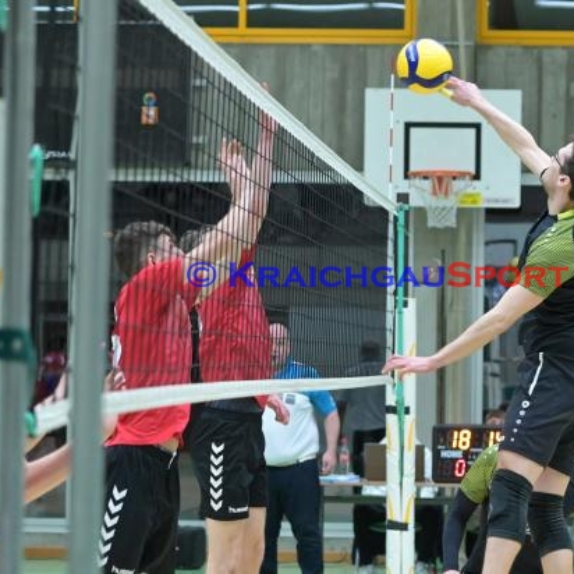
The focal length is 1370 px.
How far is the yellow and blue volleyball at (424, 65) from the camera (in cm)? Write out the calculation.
Edges: (395, 65), (454, 65)
Physical size ≈ 29.8 cm
Size in pixels = 454 - 395 = 59 px
Distance = focal length * physical size / size in pixels = 1370 * 29.8 / 59 = 692.0 cm
